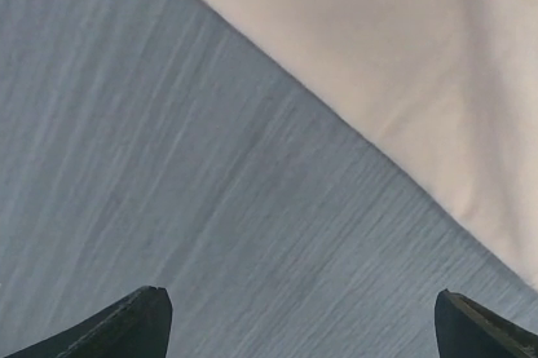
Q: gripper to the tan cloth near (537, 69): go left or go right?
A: Right.
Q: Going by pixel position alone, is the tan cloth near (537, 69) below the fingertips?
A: No.
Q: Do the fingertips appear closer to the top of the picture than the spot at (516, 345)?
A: Yes.
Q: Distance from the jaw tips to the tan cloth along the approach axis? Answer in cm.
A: 10.3 centimetres.
